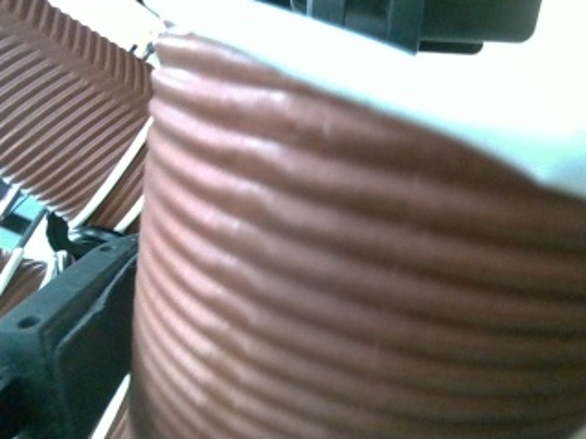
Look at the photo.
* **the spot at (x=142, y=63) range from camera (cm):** 17.8
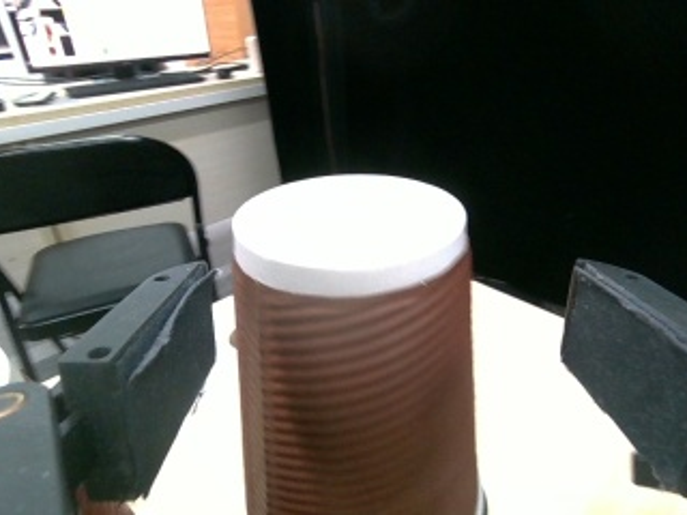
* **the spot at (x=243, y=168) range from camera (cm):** 176.5
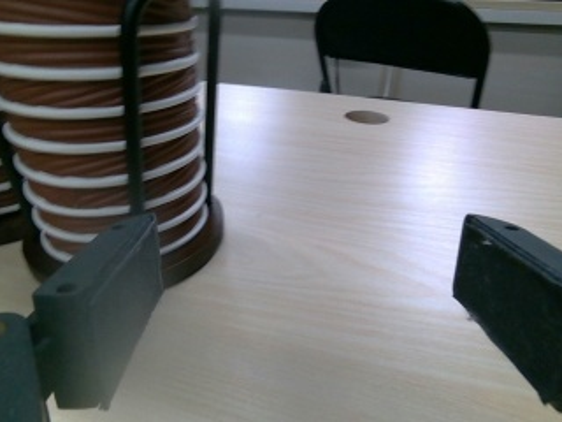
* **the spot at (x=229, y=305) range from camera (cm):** 18.1
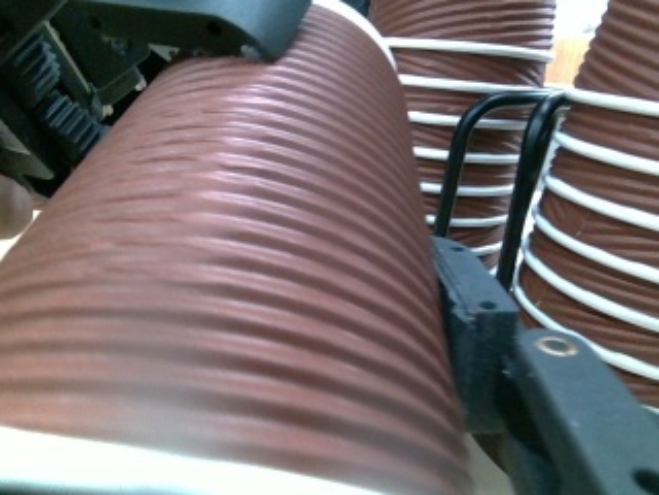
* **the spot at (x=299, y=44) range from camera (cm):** 8.8
